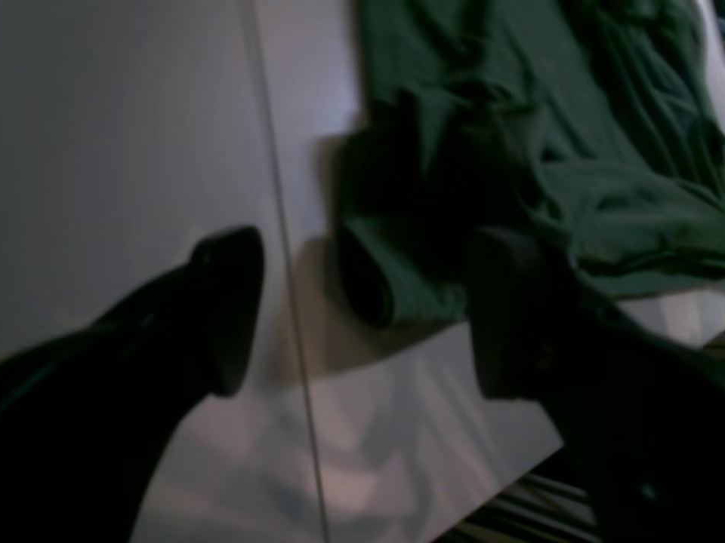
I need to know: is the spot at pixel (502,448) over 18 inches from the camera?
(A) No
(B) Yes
A
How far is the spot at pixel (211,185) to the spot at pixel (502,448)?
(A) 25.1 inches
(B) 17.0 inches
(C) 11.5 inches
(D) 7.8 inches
D
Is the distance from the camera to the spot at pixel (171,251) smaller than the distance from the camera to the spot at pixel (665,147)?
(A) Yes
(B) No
A
